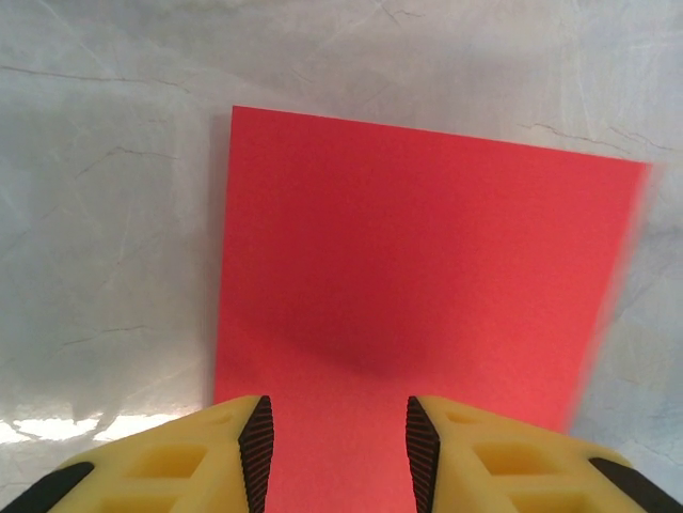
The camera sees pixel <368, 169> at a depth of 0.10 m.
Between pixel <437, 180> and pixel <536, 128>, the more distant from the lens is pixel <536, 128>.
The distance from the camera to pixel <265, 468> is 0.09 m.
